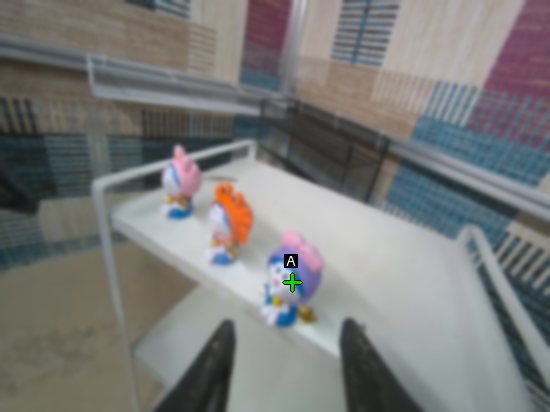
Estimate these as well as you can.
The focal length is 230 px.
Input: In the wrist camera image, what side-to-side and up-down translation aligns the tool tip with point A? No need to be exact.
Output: right 3 millimeters and up 6 millimeters
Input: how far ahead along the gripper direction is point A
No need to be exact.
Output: 22 millimeters
